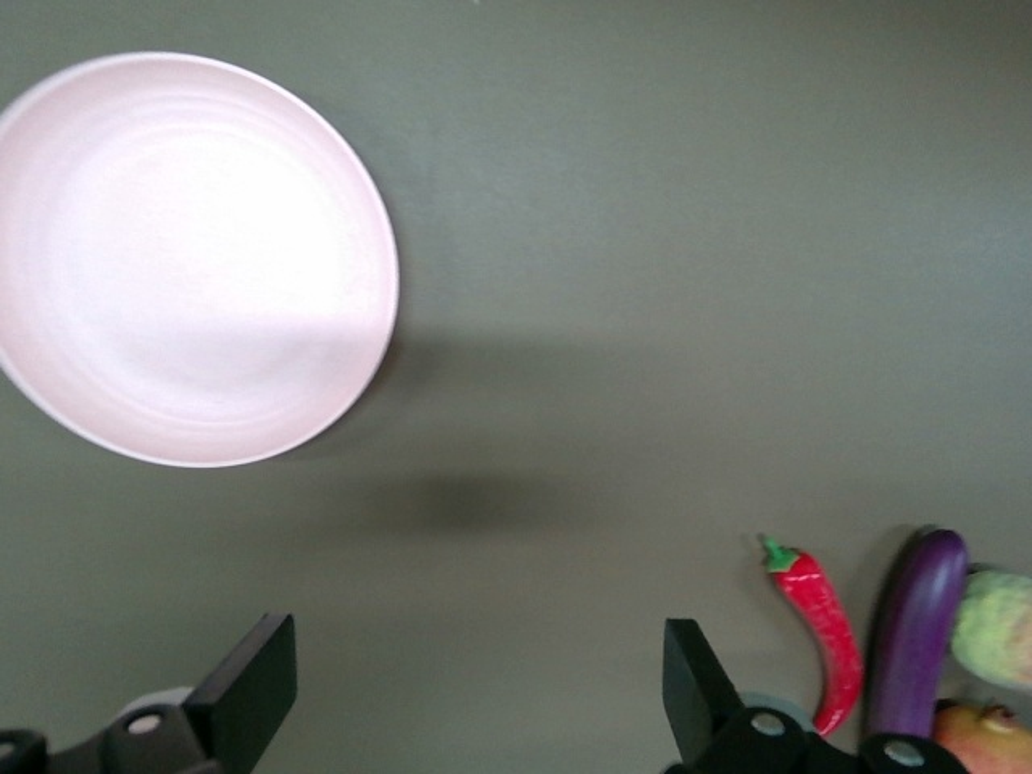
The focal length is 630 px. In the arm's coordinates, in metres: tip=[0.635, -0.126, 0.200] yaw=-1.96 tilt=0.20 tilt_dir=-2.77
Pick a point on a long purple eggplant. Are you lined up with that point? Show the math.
Long purple eggplant: pixel (923, 592)
Where the gripper would land: (453, 422)
Error right in the image: about 0.296 m
Error up in the image: about -0.127 m
Image right, in the arm's axes = (cos(yaw), sin(yaw)) = (cos(-1.96), sin(-1.96)) = (-0.379, -0.925)
Image up, in the arm's axes = (-sin(yaw), cos(yaw)) = (0.925, -0.379)
Move = error right * image right + error up * image up = 0.296 * (-0.379, -0.925) + (-0.127) * (0.925, -0.379) = (-0.230, -0.226) m
Target = tip + move = (0.635, -0.126) + (-0.230, -0.226) = (0.405, -0.352) m
Length of the move = sqrt((-0.230)^2 + (-0.226)^2) = 0.322 m
Lined up (within 0.02 m)? 0.322 >= 0.02, so no
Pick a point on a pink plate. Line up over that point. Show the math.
Pink plate: pixel (199, 258)
Where the gripper would land: (453, 422)
Error right in the image: about -0.125 m
Error up in the image: about 0.096 m
Image right, in the arm's axes = (cos(yaw), sin(yaw)) = (cos(-1.96), sin(-1.96)) = (-0.379, -0.925)
Image up, in the arm's axes = (-sin(yaw), cos(yaw)) = (0.925, -0.379)
Move = error right * image right + error up * image up = -0.125 * (-0.379, -0.925) + 0.096 * (0.925, -0.379) = (0.136, 0.079) m
Target = tip + move = (0.635, -0.126) + (0.136, 0.079) = (0.771, -0.047) m
Length of the move = sqrt(0.136^2 + 0.079^2) = 0.157 m
Already lined up (within 0.02 m)? 0.157 >= 0.02, so no
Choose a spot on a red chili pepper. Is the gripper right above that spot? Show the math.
Red chili pepper: pixel (797, 573)
Where the gripper would land: (453, 422)
Error right in the image: about 0.211 m
Error up in the image: about -0.108 m
Image right, in the arm's axes = (cos(yaw), sin(yaw)) = (cos(-1.96), sin(-1.96)) = (-0.379, -0.925)
Image up, in the arm's axes = (-sin(yaw), cos(yaw)) = (0.925, -0.379)
Move = error right * image right + error up * image up = 0.211 * (-0.379, -0.925) + (-0.108) * (0.925, -0.379) = (-0.180, -0.154) m
Target = tip + move = (0.635, -0.126) + (-0.180, -0.154) = (0.455, -0.280) m
Length of the move = sqrt((-0.180)^2 + (-0.154)^2) = 0.237 m
Lined up (within 0.02 m)? 0.237 >= 0.02, so no
